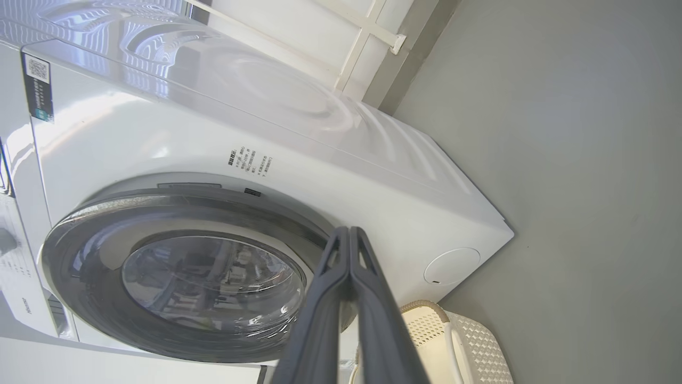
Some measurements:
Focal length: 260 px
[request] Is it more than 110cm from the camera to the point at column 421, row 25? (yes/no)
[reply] No.
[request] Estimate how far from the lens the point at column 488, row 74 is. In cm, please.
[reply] Its depth is about 59.4cm.
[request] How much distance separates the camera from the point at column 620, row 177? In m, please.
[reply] It's about 0.324m away.
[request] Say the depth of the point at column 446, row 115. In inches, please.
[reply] Maybe 26.9in.
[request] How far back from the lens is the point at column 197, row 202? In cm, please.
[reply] The depth is 26.0cm.
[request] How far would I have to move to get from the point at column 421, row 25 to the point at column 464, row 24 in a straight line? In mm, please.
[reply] About 142mm, straight-line.
